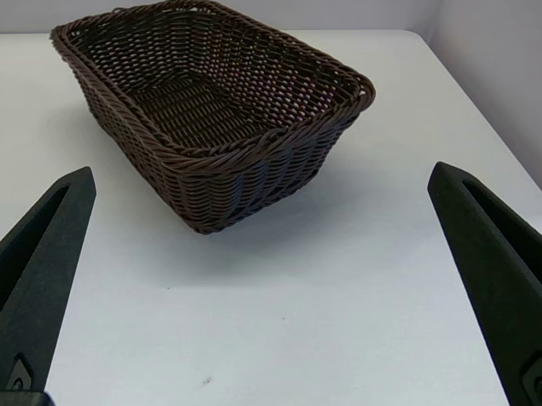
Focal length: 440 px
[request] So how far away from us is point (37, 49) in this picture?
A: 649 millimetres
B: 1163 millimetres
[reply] A
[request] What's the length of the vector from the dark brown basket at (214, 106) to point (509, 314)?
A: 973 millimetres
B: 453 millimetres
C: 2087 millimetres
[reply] B
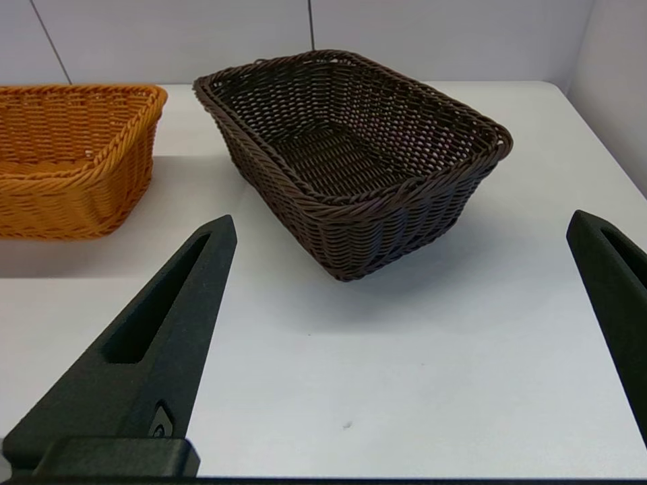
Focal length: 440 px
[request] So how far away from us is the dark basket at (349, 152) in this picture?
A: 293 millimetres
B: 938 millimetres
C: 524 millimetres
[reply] C
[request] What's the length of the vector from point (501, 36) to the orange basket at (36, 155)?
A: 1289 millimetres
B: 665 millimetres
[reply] B
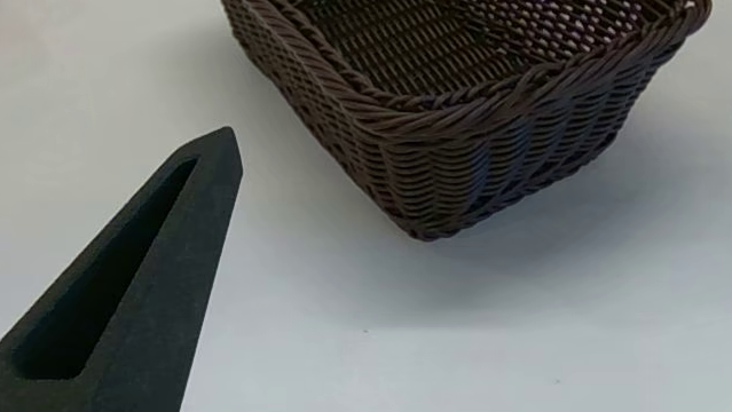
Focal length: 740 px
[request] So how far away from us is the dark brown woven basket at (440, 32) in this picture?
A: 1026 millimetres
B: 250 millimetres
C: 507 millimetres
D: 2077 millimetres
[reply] C
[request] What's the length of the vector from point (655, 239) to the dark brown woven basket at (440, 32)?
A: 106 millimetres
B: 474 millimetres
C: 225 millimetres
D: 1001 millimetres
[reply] C
